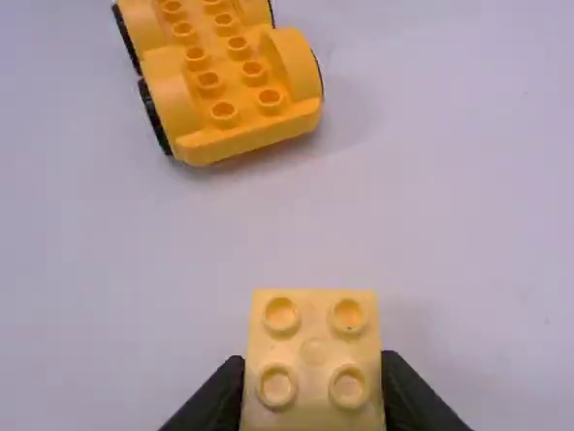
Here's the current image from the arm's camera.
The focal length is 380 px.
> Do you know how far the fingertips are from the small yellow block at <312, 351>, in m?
0.010 m
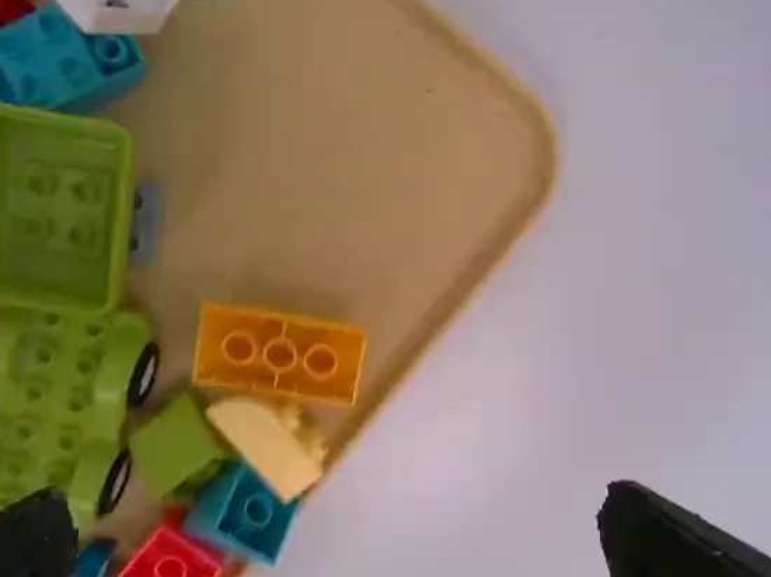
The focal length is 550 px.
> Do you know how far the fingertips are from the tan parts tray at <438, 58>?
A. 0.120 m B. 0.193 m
B
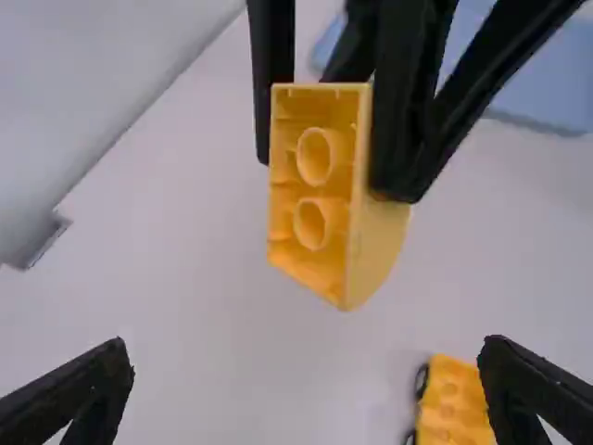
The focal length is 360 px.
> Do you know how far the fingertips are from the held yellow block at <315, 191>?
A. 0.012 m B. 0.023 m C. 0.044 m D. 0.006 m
C
